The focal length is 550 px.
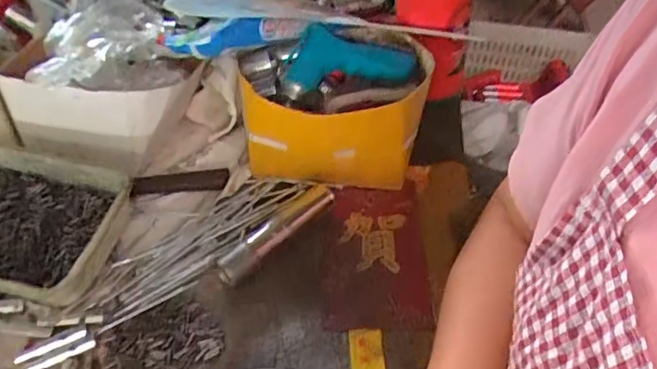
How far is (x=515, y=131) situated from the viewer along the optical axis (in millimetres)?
961

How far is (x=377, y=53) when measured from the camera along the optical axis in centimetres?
52.9

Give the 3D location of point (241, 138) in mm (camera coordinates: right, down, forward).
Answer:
(-90, -48, 566)

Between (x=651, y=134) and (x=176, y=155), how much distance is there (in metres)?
0.44

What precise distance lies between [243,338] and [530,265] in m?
0.22

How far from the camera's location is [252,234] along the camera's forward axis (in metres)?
0.47

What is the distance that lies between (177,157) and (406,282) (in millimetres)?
265

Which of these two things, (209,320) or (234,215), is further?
(234,215)

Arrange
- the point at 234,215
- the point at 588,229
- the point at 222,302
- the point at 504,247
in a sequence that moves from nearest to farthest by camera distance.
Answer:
1. the point at 588,229
2. the point at 504,247
3. the point at 222,302
4. the point at 234,215

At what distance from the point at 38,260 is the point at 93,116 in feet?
0.48

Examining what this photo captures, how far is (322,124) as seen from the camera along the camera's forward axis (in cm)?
47.2

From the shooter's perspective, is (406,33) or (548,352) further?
(406,33)

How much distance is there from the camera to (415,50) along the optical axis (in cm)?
54.2

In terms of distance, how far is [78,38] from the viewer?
0.52 metres

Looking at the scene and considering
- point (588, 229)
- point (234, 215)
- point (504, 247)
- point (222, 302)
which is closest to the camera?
point (588, 229)

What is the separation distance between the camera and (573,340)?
0.26 meters

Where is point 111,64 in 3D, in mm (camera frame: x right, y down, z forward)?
(-193, -106, 486)

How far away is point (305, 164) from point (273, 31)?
0.13m

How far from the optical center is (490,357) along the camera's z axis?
0.34 m

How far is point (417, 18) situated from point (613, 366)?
0.42 meters

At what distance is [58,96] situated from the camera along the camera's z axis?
0.48 metres

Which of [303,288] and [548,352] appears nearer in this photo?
[548,352]

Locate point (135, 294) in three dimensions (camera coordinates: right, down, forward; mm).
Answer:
(-158, 90, 447)
